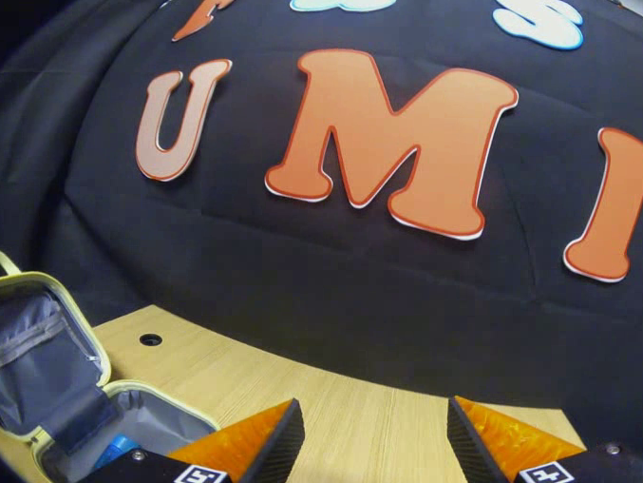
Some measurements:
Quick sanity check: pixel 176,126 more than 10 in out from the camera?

Yep.

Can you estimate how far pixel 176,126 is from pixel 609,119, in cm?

80.6

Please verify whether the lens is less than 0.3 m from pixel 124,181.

Nope.

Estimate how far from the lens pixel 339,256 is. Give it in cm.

49.2

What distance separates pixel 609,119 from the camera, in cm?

29.2

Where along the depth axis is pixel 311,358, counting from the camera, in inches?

22.8

